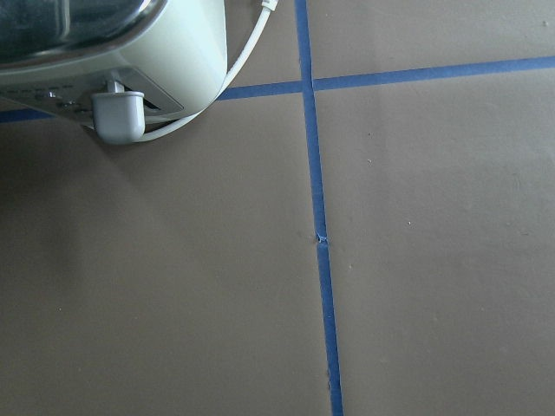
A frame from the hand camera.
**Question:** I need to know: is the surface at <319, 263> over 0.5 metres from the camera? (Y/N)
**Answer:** N.

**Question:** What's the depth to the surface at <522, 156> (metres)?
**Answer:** It's roughly 0.344 metres from the lens.

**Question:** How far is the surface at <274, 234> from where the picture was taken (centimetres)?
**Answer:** Roughly 35.1 centimetres.

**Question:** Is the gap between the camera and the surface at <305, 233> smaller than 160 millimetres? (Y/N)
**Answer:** N.

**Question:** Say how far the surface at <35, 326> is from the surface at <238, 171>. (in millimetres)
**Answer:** Best guess: 228 millimetres.

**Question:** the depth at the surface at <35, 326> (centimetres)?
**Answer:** It's about 35.7 centimetres away.

